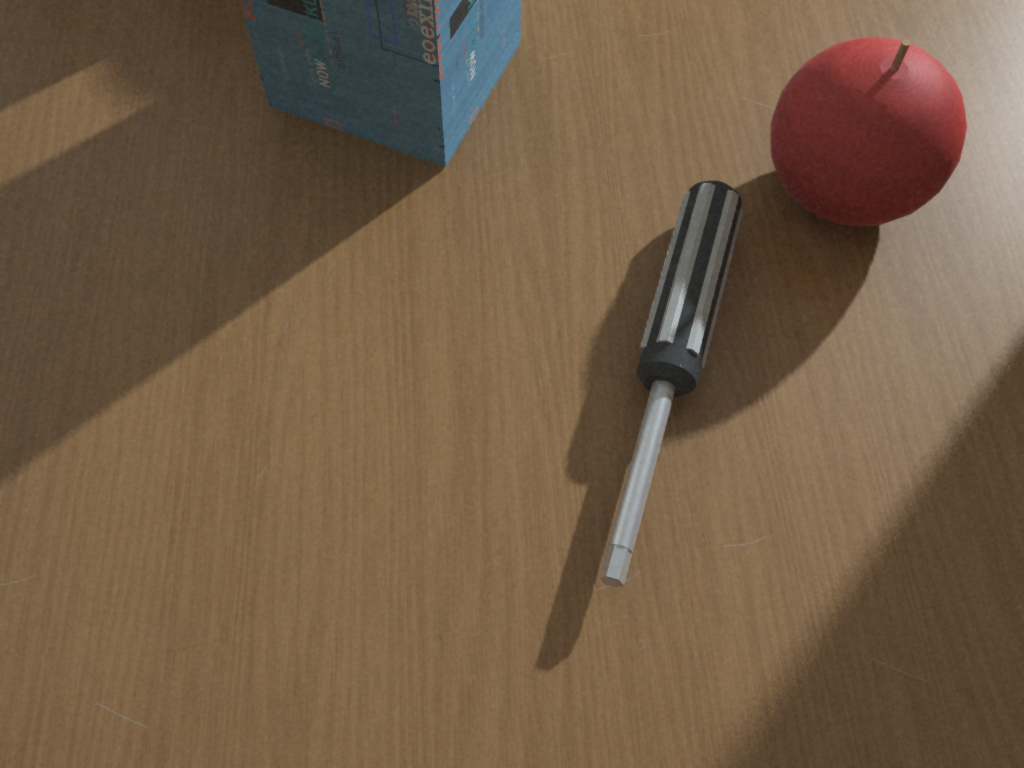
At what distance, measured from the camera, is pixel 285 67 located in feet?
1.15

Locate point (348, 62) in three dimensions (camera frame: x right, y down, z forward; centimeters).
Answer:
(-5.4, -10.7, 33.5)

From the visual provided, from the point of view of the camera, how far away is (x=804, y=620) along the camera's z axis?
283 mm

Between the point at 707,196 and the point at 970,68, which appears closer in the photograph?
the point at 707,196

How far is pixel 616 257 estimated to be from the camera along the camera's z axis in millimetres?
343

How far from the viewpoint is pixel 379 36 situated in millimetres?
319

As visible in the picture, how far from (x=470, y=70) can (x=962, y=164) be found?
0.18m

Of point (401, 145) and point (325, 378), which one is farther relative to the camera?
point (401, 145)

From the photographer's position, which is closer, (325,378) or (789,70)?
(325,378)

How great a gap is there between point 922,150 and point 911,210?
25mm

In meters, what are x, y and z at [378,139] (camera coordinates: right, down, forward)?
(-0.048, -0.088, 0.363)

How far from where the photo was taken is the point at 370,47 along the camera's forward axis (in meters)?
0.32

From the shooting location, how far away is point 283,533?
293 millimetres

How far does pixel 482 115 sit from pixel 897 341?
6.58 inches

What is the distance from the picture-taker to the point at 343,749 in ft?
0.87

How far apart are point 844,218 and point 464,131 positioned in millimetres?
136

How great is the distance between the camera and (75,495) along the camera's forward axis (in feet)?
0.98

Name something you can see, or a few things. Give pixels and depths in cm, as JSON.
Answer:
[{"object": "screwdriver", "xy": [675, 343], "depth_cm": 30.4}]
